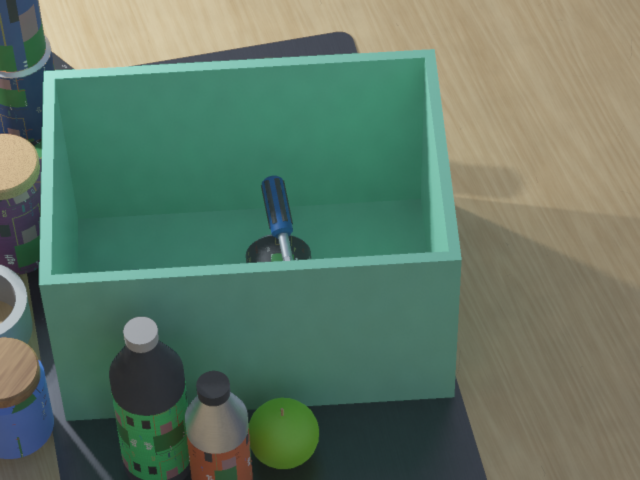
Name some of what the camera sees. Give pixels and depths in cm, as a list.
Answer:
- bottle [218, 431]: 198.0 cm

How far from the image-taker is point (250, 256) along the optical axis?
2200 mm

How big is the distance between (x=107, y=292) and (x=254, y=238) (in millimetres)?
319

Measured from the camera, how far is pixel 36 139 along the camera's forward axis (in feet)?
7.641

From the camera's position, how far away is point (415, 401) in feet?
7.064

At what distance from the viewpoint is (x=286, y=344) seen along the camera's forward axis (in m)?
2.069

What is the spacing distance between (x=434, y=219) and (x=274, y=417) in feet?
0.823

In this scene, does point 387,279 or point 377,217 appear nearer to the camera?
point 387,279

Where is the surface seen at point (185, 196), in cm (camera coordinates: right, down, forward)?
(-13.9, -4.5, 228.0)

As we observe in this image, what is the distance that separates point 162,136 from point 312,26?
0.335 m

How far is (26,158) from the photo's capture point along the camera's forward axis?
2176 mm

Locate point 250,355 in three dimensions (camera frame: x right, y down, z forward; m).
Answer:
(-0.066, 0.109, 2.079)

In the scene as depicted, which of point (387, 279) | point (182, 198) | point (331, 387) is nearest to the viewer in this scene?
point (387, 279)

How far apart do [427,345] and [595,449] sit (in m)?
0.195

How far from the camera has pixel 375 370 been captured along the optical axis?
2111 mm

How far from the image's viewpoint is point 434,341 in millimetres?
2080

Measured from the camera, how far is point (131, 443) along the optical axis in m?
2.043

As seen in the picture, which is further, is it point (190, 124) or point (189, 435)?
point (190, 124)
